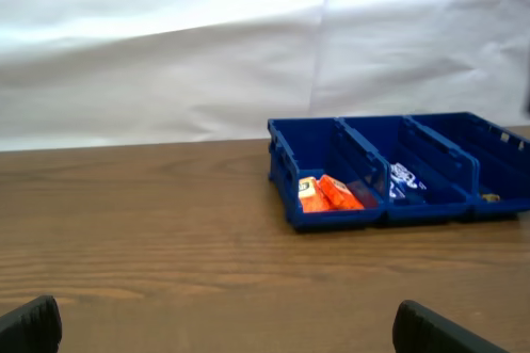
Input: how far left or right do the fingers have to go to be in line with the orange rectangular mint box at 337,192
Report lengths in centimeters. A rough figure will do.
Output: 11 cm to the right.
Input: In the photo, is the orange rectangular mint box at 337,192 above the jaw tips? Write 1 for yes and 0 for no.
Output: 1.
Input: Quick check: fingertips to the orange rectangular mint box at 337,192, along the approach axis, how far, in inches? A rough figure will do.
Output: 11 in.
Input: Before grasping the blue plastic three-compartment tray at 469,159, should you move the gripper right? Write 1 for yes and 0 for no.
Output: 1
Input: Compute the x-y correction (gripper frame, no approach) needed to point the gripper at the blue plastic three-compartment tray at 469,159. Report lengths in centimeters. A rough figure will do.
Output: 25 cm to the right, 6 cm down.
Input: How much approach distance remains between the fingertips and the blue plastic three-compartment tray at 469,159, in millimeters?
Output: 291 mm.
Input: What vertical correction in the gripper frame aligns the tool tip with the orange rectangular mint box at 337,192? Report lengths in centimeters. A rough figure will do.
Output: 10 cm down.
